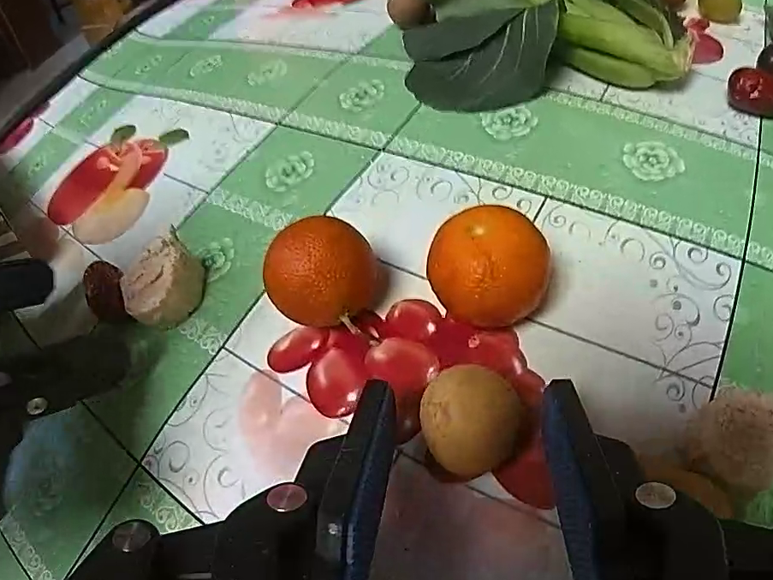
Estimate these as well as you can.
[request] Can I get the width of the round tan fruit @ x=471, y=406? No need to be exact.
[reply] 1 inch
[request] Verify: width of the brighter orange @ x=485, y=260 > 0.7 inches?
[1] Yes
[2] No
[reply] 1
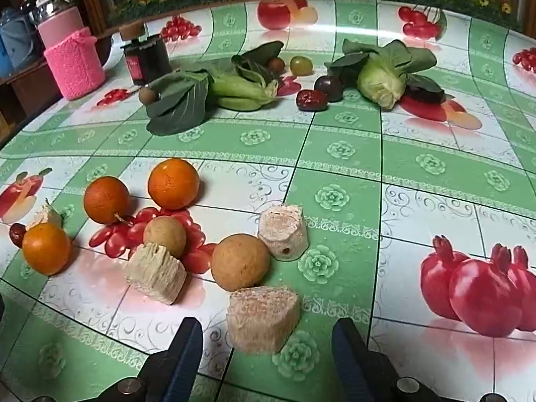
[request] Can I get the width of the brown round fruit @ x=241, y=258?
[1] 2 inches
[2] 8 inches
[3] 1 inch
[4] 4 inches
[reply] 3
